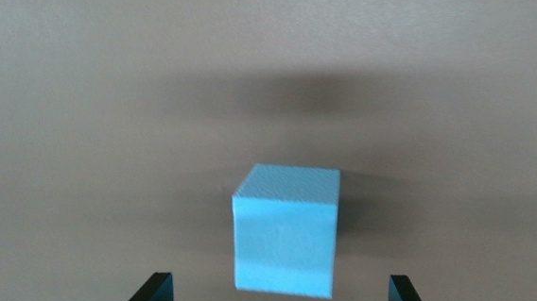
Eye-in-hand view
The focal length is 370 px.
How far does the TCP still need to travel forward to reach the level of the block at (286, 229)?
Approximately 4.0 centimetres.
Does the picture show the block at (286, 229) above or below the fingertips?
Above.
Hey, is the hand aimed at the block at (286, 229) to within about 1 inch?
Yes.
